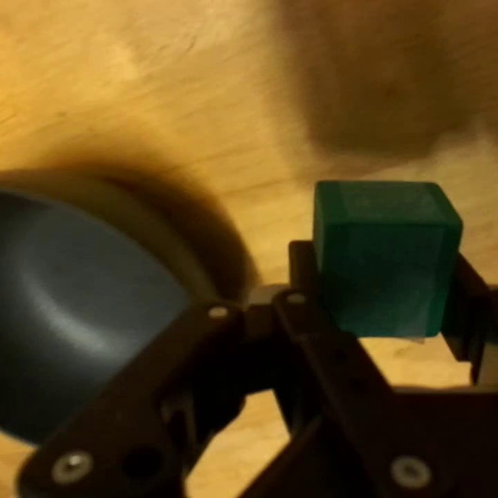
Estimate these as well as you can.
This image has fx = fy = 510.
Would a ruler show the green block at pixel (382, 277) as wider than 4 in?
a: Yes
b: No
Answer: b
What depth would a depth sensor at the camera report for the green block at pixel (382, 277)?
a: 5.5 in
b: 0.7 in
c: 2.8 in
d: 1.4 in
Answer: a
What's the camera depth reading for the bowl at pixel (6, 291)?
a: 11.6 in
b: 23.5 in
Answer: a
